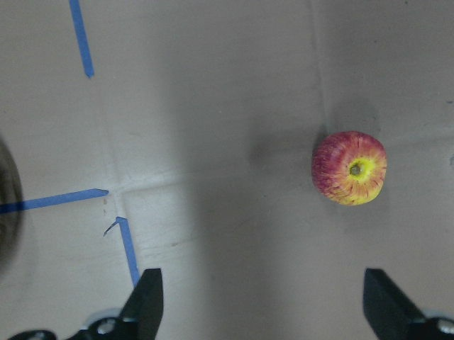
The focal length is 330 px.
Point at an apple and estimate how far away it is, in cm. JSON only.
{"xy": [349, 159], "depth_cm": 26.0}
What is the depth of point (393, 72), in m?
0.31
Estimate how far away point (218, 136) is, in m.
0.32
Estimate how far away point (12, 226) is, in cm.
34.3
